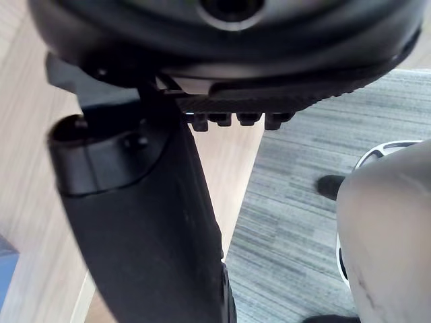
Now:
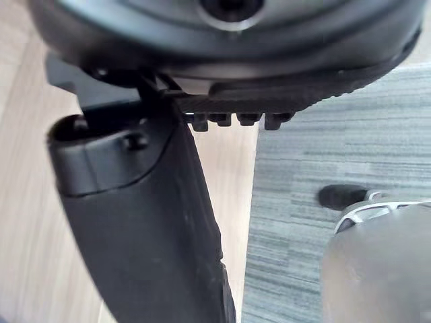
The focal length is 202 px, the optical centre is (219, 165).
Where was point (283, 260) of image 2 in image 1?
[270, 236]
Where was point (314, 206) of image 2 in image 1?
[311, 192]
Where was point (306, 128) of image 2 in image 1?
[321, 115]
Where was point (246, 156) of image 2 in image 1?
[255, 131]
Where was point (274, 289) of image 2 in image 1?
[256, 261]
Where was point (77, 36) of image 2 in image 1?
on the gripper
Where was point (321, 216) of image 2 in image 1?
[316, 202]
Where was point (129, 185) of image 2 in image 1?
on the gripper
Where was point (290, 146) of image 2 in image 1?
[301, 130]
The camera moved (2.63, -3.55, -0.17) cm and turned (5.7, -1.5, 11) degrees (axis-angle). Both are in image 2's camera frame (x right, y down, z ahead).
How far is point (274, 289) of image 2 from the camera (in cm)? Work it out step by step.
In image 1: (256, 261)
Lens distortion: small
Corrected for the turn = (256, 261) rotated by (-5.7, 1.5, -11) degrees = (284, 277)
Disparity in y = 277 - 289 = -12 px
Pixels from centre = 277 - 165 = 112 px
Depth = (focal length × move down - pixels from centre × move ahead) / disparity = (202 × (-3.55) - 112 × (-0.17)) / (-12) = (-717.1 - (-19.04)) / (-12) = -698.06 / (-12) = 58.2 cm
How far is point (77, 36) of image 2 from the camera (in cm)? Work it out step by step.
In image 1: it moves with the camera, so can't triangulate
Depth by eye ≈ 3.8 cm
